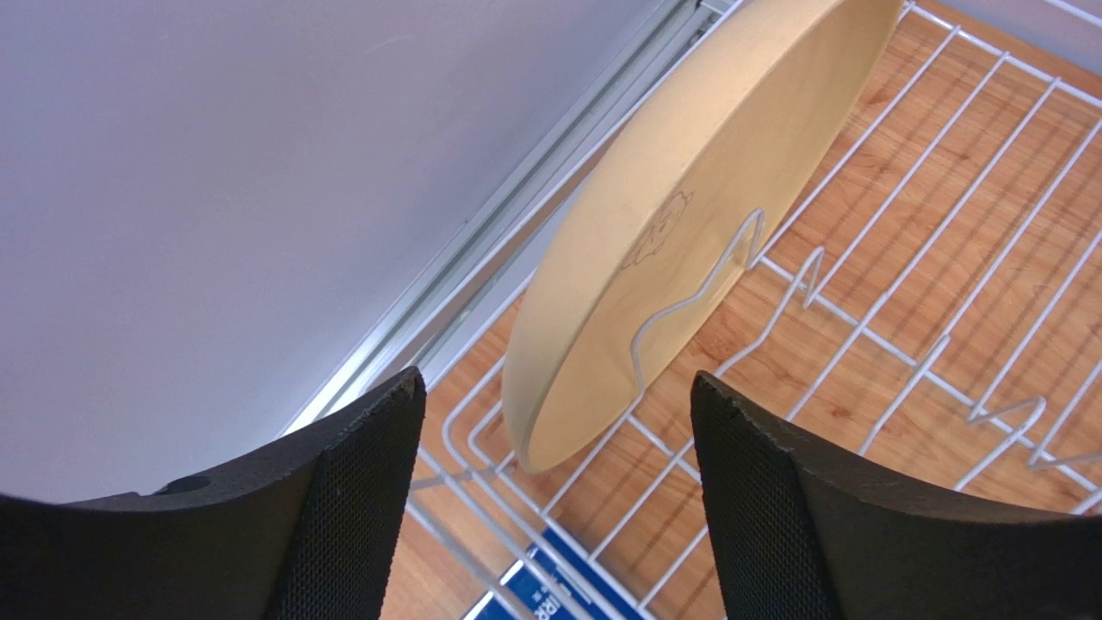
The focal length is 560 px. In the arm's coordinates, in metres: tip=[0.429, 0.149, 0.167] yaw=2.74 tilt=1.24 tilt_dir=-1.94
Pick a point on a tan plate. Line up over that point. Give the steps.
Tan plate: at (740, 80)
Where the gripper would land: (555, 386)
Error right in the image ≈ 0.041 m
Error up in the image ≈ 0.046 m
Image right, in the arm's axes = (cos(yaw), sin(yaw)) = (cos(2.74), sin(2.74)) = (-0.920, 0.391)
Image up, in the arm's axes = (-sin(yaw), cos(yaw)) = (-0.391, -0.920)
Move = error right · image right + error up · image up = 0.041 · (-0.920, 0.391) + 0.046 · (-0.391, -0.920) = (-0.056, -0.026) m
Goal = tip + move = (0.429, 0.149) + (-0.056, -0.026) = (0.373, 0.123) m
Length of the move = √((-0.056)² + (-0.026)²) = 0.062 m
Lined up before moving (within 0.02 m)? 0.062 ≥ 0.02, so no
